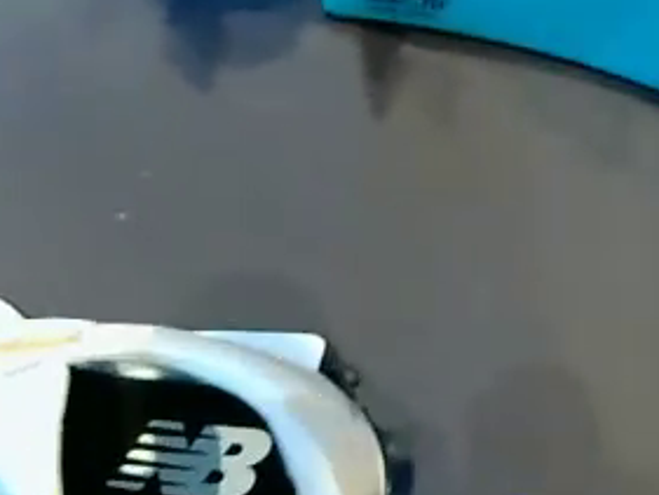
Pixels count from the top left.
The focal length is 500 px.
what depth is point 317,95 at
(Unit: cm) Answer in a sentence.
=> Point 317,95 has a depth from the camera of 24 cm.
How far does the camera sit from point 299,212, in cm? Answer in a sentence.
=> Relative to the camera, point 299,212 sits at a depth of 23 cm.
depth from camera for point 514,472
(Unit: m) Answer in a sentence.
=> Looking through the camera, point 514,472 is about 0.22 m away.
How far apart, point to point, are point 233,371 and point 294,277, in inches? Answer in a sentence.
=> Point 294,277 lies at a distance from point 233,371 of about 4 in.
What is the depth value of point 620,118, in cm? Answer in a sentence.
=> Point 620,118 has a depth from the camera of 28 cm.
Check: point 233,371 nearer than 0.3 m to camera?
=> yep
